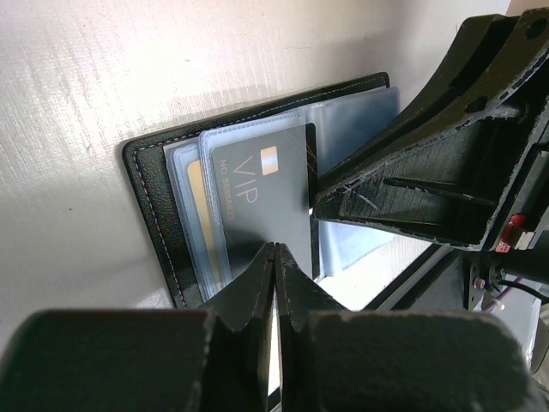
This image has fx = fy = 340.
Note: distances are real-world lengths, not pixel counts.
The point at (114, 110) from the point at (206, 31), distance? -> 1.8 inches
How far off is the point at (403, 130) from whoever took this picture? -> 6.0 inches
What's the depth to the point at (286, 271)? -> 4.2 inches
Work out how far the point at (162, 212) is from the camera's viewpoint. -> 4.8 inches
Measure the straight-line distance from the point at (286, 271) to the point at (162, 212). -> 2.0 inches
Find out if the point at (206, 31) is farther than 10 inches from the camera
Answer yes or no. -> no
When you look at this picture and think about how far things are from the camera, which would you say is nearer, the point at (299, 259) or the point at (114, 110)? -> the point at (114, 110)
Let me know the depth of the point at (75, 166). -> 4.1 inches
